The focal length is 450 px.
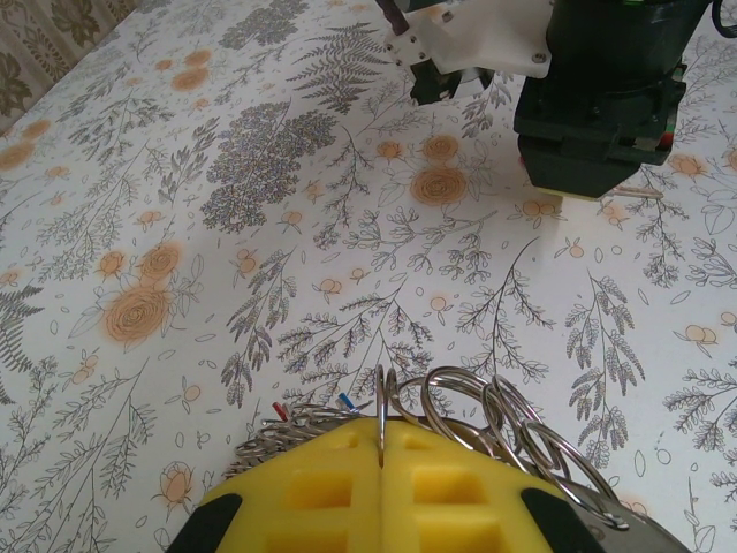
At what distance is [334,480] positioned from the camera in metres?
0.072

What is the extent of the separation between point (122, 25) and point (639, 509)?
0.710m

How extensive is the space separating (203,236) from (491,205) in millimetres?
204

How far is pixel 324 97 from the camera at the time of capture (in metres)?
0.403

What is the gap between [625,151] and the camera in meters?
0.200

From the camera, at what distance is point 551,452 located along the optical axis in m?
0.197

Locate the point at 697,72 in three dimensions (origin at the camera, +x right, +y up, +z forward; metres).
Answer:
(0.254, 0.160, 0.347)

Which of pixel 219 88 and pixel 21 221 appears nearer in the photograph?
pixel 21 221

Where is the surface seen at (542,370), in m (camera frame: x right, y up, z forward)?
(0.088, -0.048, 0.230)

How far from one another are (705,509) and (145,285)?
0.330m

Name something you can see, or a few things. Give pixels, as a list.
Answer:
- keyring (507, 421)

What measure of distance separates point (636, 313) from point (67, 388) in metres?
0.330

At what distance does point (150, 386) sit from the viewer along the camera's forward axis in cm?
25.9

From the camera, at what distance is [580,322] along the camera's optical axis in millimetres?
242

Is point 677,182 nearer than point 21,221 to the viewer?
Yes

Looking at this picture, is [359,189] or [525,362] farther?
[359,189]

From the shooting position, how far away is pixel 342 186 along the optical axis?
13.06 inches

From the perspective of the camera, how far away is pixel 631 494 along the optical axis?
193mm
